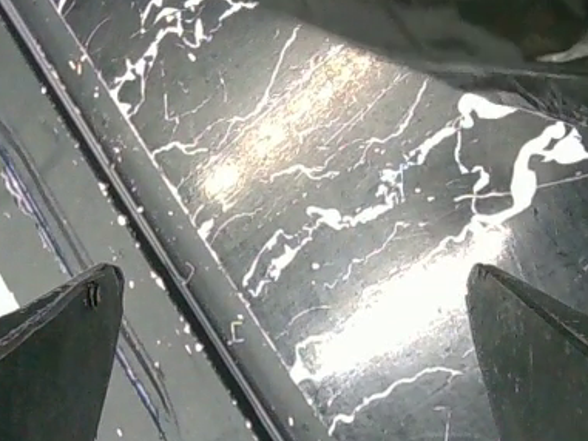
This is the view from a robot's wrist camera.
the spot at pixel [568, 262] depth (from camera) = 11.7 inches
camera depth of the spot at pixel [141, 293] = 16.0 inches
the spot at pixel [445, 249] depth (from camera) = 12.7 inches
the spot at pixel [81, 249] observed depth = 16.7 inches
